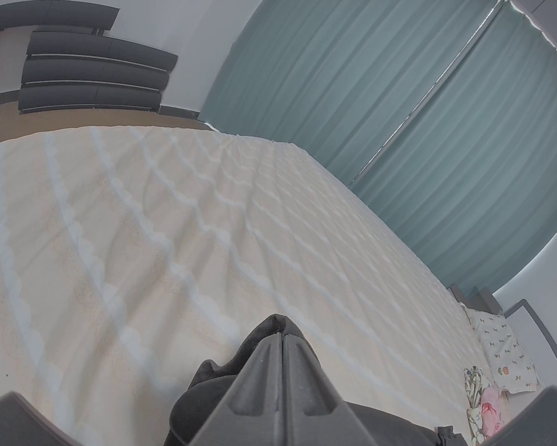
1. Tell me how much more distant the point at column 327, row 191 is than the point at column 394, row 350. Tell me briefly.
The point at column 327, row 191 is farther by 50.7 cm.
2. Tell me how much more distant the point at column 293, row 120 is than the point at column 248, row 252. Tell me briefly.
The point at column 293, row 120 is farther by 132.2 cm.
3. Tell me how much more distant the point at column 344, row 146 is than the point at column 347, row 255. Tell me briefly.
The point at column 344, row 146 is farther by 100.2 cm.
4. how far away is the point at column 327, row 191 from the point at column 248, row 252
Tell me briefly.
Roughly 59.5 cm in a straight line.
5. So how far away from us is the point at column 311, row 90 in this picture? Tell me briefly.
Looks like 145.4 cm.
